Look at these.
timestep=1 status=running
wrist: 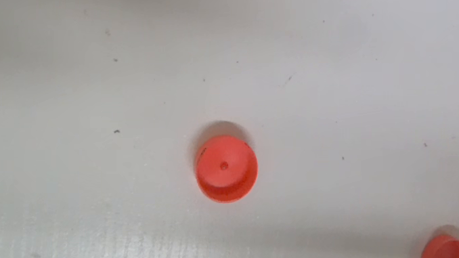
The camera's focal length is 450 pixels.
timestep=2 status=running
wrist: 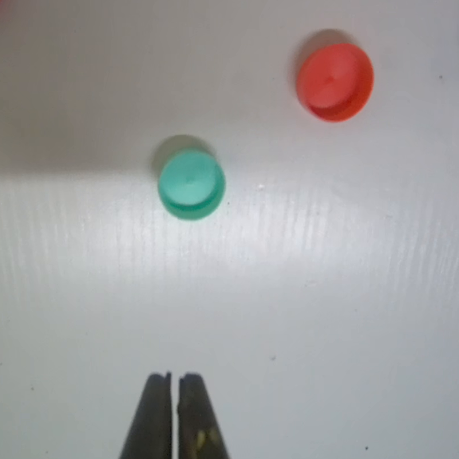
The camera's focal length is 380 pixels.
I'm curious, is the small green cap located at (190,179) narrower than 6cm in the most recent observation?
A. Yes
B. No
A
